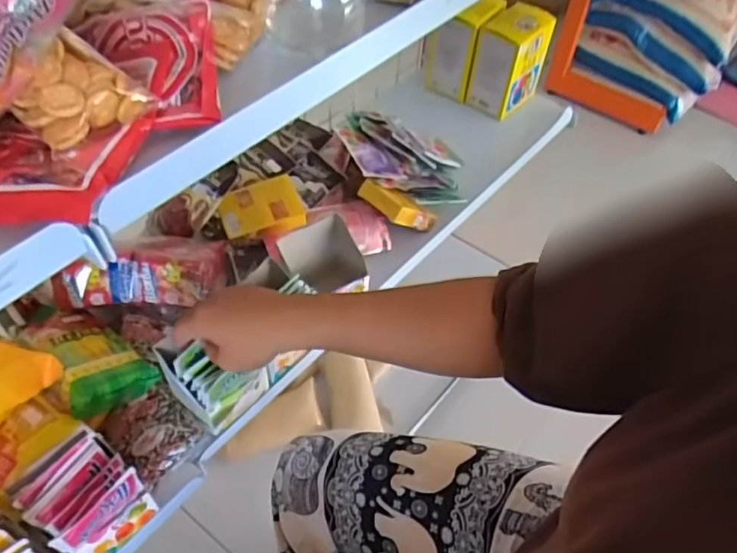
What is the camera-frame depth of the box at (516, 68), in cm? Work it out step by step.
Edge pixels: (527, 3), (493, 118)
Real size across the line of sight ≈ 20.0 cm
Apparent size = √((527 − 493)² + (118 − 3)²) = 120 px
Focal length ≈ 590 px
Distance from the camera = focal length × real size / apparent size = 590 × 20.0 / 120 = 98.3 cm
